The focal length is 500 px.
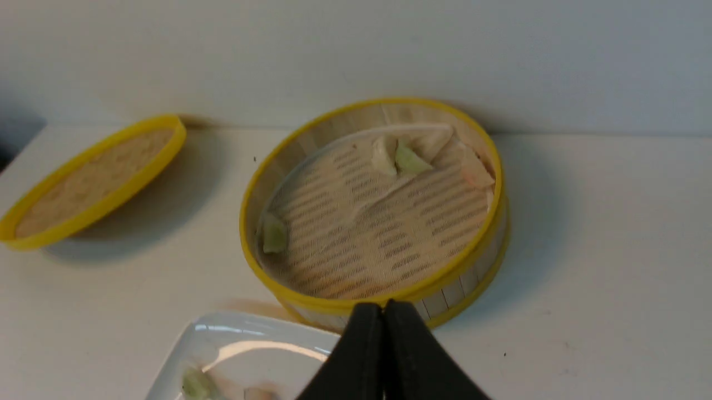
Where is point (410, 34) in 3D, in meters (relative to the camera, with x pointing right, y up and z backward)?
(0.042, 0.167, -0.484)

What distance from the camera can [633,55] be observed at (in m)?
0.428

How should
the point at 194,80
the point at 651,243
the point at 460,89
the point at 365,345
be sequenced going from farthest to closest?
the point at 194,80, the point at 460,89, the point at 651,243, the point at 365,345

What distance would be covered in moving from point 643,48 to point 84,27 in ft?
2.018

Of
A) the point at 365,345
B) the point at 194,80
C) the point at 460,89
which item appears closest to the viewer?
the point at 365,345

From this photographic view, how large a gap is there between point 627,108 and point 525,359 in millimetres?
255

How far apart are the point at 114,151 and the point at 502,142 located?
55.2 cm

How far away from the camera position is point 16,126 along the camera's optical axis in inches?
35.52

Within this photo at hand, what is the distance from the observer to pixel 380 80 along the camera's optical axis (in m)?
0.547

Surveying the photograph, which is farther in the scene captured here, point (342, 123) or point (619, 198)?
point (342, 123)

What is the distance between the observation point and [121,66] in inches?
26.30

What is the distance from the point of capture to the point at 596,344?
39.2 cm

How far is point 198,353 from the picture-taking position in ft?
1.579

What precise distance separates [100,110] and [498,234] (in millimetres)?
650

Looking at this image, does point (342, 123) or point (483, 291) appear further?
point (342, 123)

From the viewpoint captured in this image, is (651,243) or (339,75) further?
(339,75)

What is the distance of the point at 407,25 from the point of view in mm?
477

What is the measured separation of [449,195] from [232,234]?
0.842ft

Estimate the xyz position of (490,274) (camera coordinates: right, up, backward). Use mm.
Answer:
(109, -57, -443)

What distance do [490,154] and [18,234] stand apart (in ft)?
1.889

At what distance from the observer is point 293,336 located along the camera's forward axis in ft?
1.512

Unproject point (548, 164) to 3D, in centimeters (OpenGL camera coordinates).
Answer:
(18.3, 4.6, -51.1)

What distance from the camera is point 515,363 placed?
40.1 centimetres
